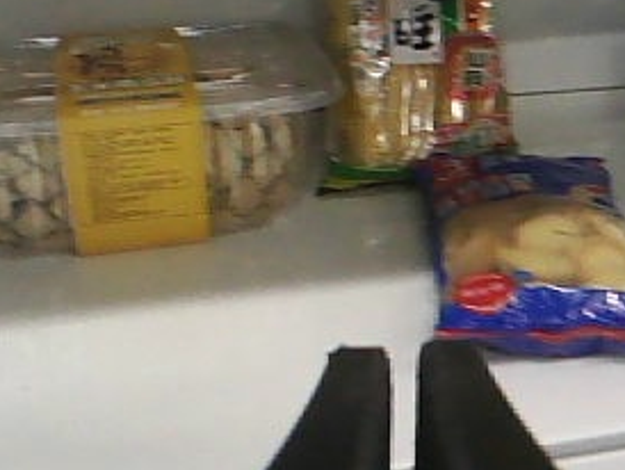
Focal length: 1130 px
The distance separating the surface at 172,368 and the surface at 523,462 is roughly 452 mm.
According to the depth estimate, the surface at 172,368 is 534 mm from the camera.
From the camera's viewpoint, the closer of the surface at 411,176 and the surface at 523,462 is the surface at 523,462.
